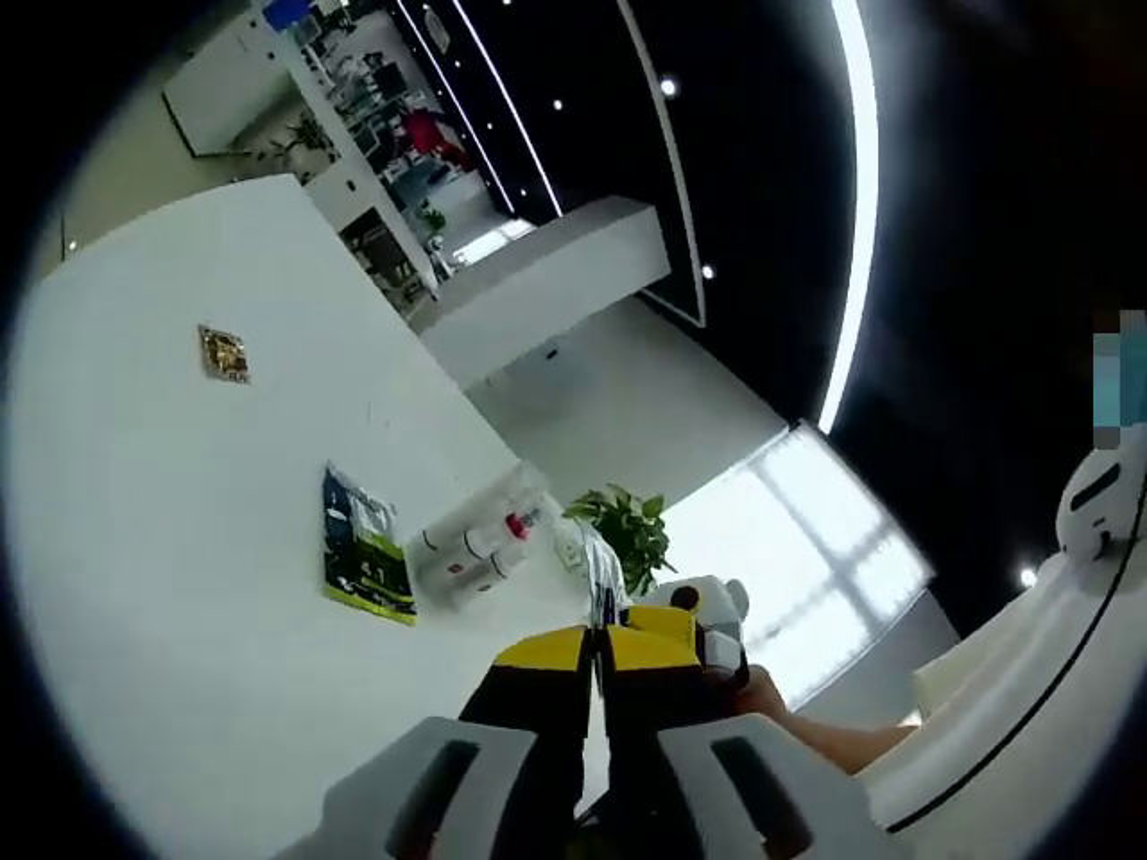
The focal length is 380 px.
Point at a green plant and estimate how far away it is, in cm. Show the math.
Position in the image: (631, 524)
Opposite edges: (601, 490), (663, 567)
Span in the image = √((663 - 601)² + (567 - 490)²) = 99 px
Physical span ≈ 33.1 cm
Distance from the camera = focal length × physical span / span in the image = 380 × 33.1 / 99 = 127.1 cm
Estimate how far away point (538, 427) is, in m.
3.315
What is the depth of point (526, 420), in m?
3.382
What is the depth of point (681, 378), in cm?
326.3
